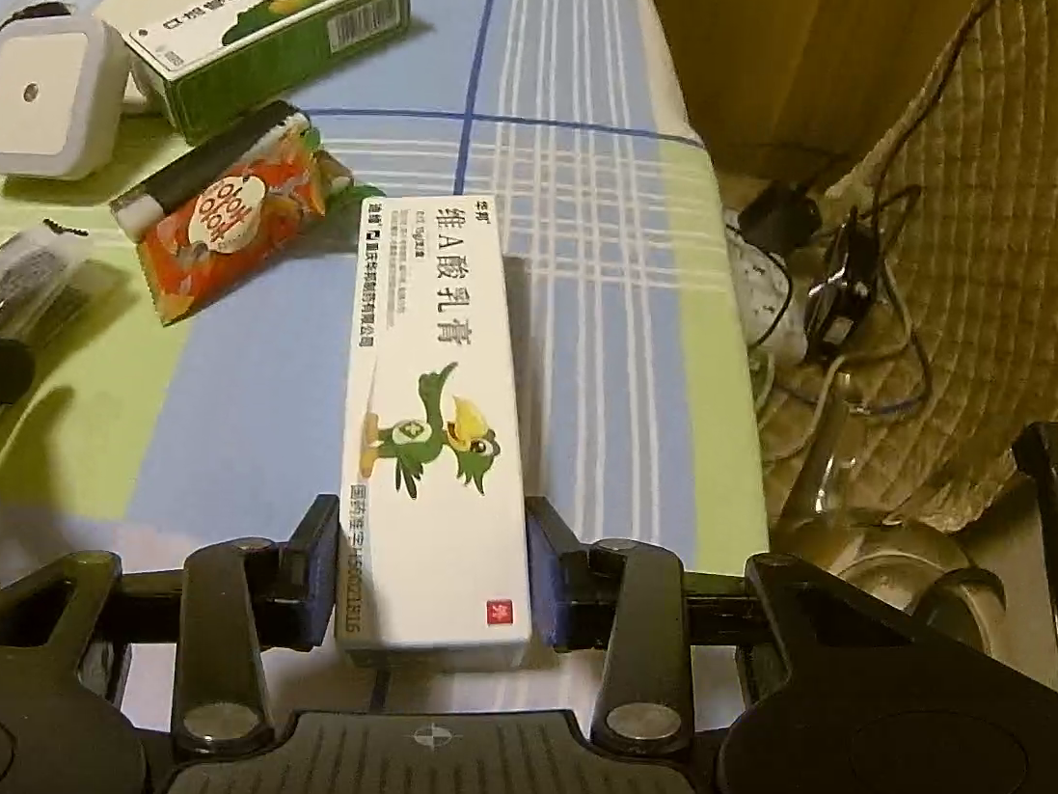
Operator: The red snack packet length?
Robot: Approx. 0.073 metres.
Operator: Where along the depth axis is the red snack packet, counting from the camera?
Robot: Approx. 0.216 metres.
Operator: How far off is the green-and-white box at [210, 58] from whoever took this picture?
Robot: Approx. 0.251 metres.
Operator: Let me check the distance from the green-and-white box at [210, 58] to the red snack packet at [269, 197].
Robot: Approx. 0.079 metres.
